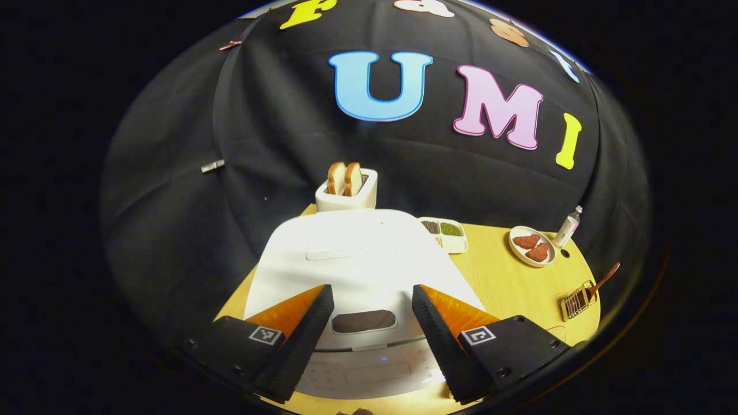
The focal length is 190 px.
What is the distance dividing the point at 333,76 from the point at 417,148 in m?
0.384

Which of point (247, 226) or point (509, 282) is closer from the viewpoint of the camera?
point (509, 282)

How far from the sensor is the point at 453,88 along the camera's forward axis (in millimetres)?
392

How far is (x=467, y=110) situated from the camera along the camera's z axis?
1.403 ft

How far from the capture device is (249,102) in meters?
0.455

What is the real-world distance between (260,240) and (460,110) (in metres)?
1.013

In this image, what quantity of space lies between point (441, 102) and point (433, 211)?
1.399 ft

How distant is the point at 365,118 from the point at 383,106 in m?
0.071

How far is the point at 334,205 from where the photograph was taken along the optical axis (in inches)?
17.02

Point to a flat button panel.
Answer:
(377, 373)

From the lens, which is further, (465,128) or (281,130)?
(281,130)

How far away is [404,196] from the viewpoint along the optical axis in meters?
0.626

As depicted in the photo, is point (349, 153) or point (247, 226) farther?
point (247, 226)

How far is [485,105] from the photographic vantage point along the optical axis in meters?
0.399

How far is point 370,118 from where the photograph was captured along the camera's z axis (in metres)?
0.497

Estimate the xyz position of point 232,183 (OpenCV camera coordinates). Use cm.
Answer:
(-58.7, -13.9, 61.0)

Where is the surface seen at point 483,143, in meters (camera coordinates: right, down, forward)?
(0.363, -0.252, 0.477)

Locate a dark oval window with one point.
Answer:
[363, 320]

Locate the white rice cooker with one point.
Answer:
(363, 259)

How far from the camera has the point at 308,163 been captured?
60.5 cm
